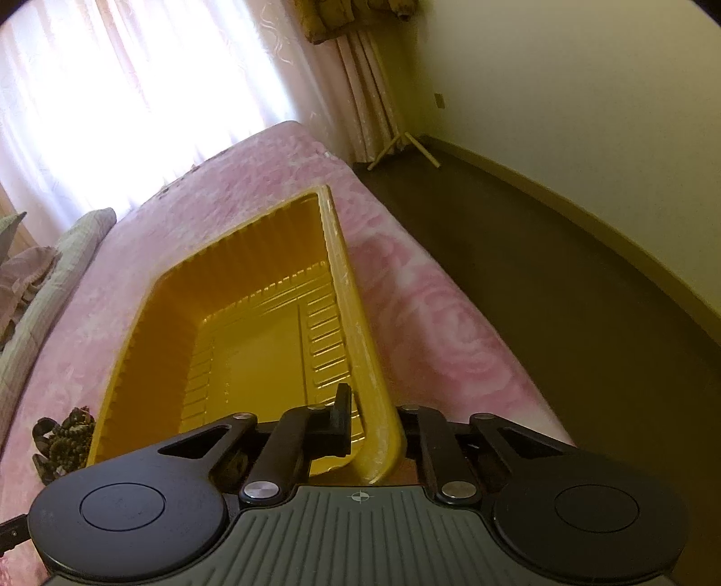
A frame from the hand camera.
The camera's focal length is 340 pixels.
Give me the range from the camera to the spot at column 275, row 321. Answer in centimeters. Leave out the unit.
26
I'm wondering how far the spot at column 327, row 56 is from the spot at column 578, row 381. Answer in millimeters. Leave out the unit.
1834
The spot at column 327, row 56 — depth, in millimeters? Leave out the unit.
1406
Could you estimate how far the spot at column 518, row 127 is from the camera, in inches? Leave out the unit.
43
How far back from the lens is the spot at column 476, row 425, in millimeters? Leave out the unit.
81
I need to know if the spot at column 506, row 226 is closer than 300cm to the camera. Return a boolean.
True
